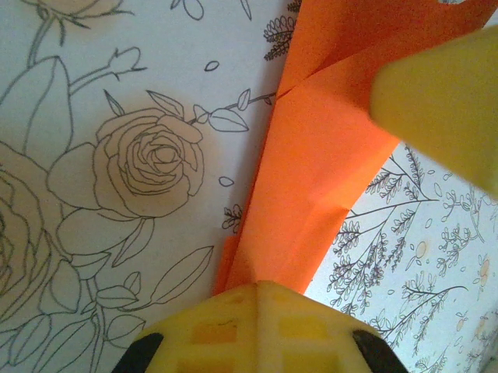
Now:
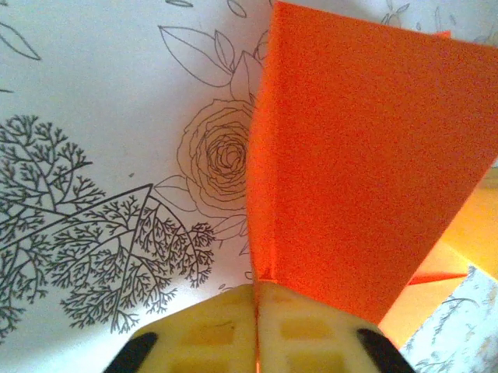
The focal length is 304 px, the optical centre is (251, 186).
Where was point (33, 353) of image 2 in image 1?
out of view
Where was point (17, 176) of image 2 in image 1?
out of view
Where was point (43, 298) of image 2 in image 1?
out of view
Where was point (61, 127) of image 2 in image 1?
out of view
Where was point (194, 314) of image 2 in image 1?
on the gripper
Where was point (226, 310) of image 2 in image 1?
on the gripper
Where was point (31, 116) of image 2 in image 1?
out of view
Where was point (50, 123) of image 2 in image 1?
out of view
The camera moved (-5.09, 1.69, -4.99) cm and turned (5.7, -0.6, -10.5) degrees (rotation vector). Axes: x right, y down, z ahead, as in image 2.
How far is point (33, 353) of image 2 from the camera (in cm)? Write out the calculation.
Match in image 1: out of view, so can't triangulate
Depth ~ 8.4 cm
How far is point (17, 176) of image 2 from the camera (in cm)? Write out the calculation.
Match in image 1: out of view, so can't triangulate
Depth ~ 7.5 cm
